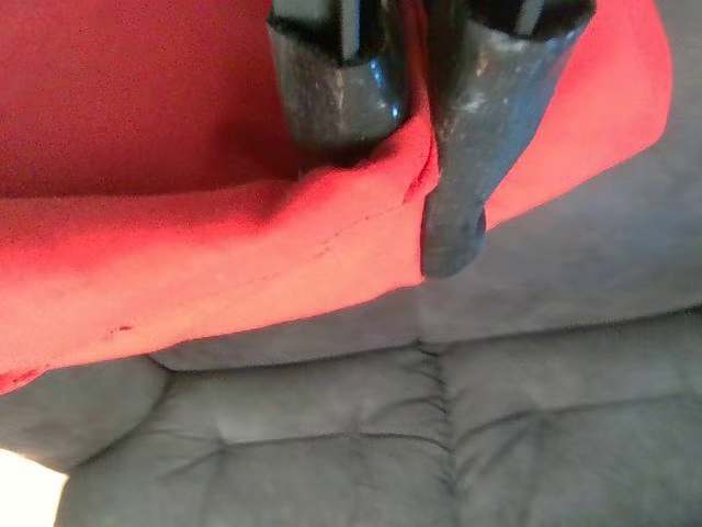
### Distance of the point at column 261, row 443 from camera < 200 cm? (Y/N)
Y

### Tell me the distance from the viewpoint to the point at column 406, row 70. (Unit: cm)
~5.6 cm

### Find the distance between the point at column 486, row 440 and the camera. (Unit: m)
~0.696 m

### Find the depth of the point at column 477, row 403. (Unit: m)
~0.717 m

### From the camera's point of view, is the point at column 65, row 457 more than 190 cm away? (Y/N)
N

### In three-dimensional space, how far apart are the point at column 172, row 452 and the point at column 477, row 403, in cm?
~55.0 cm

